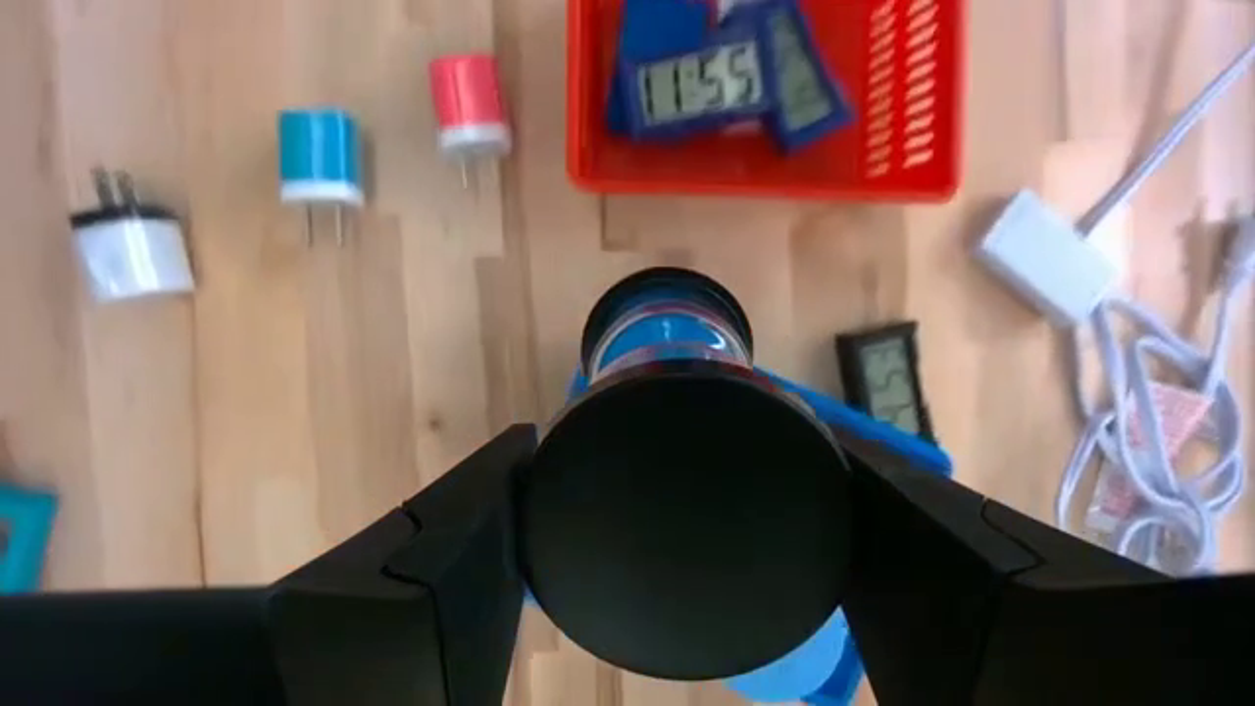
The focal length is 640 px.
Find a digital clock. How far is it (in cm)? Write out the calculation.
Position in the image: (887, 377)
Edge pixels: (843, 392), (919, 380)
Apparent size = √((919 - 843)² + (392 - 380)²) = 77 px
Actual size ≈ 3.5 cm
Distance = focal length · actual size / apparent size = 640 · 3.5 / 77 = 29.1 cm
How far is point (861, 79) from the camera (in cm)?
29.5
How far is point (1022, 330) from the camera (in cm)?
31.4
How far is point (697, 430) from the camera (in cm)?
8.0
